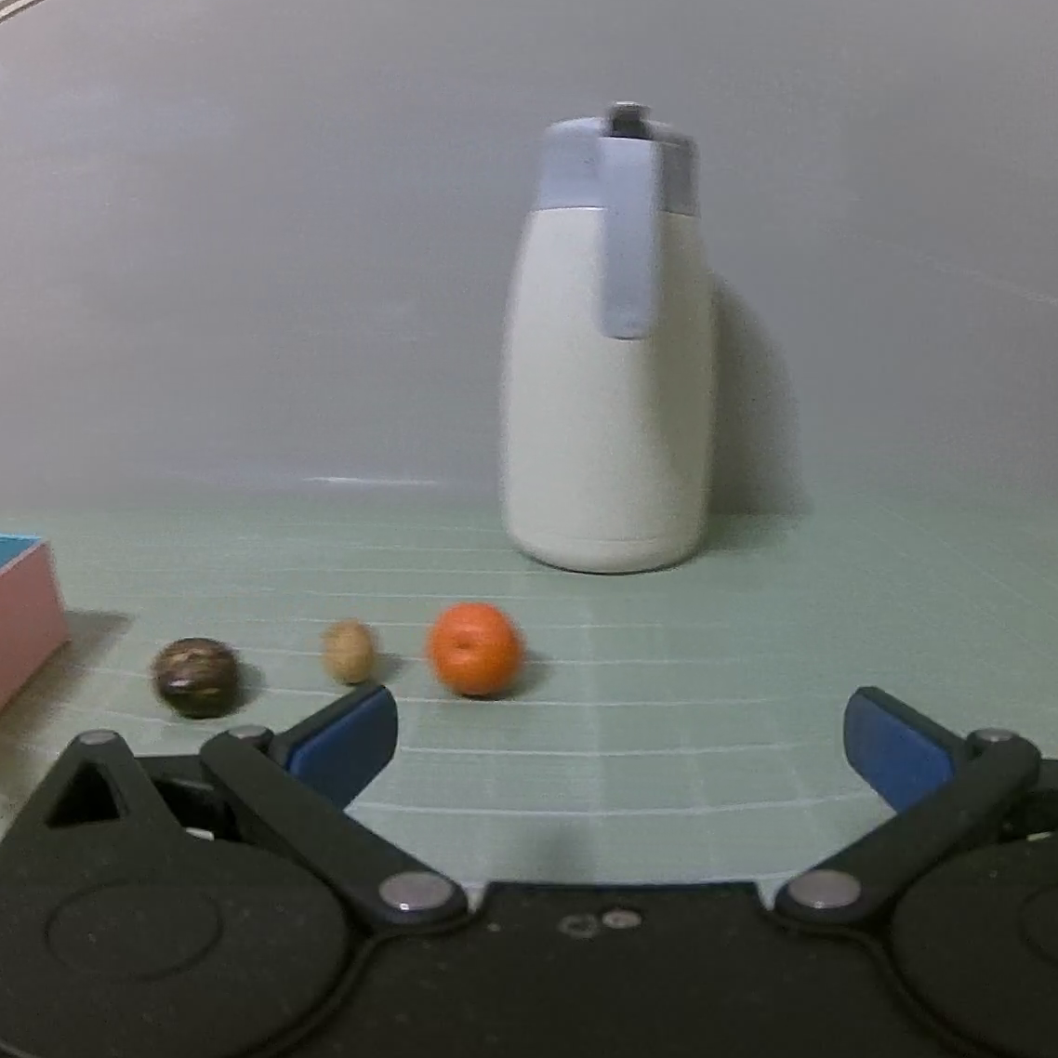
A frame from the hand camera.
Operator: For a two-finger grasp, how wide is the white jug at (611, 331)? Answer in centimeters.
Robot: ~11.7cm
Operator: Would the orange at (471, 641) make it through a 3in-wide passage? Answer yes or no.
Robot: yes
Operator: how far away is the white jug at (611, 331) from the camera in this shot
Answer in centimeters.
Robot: ~30.2cm
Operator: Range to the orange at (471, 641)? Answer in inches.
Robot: ~10.3in
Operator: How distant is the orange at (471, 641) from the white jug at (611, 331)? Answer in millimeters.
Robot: ~149mm
